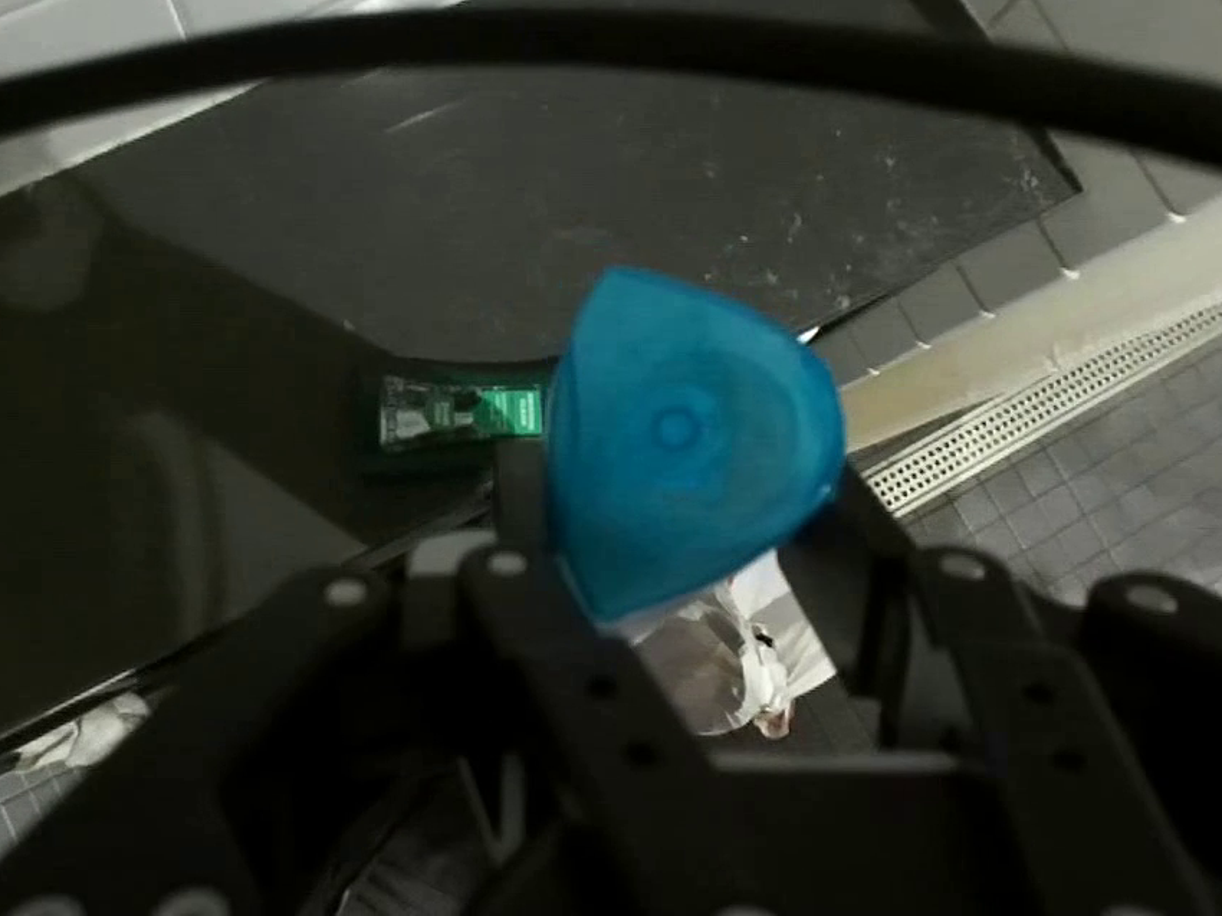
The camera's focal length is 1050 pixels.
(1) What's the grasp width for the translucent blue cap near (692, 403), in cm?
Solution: 3.9
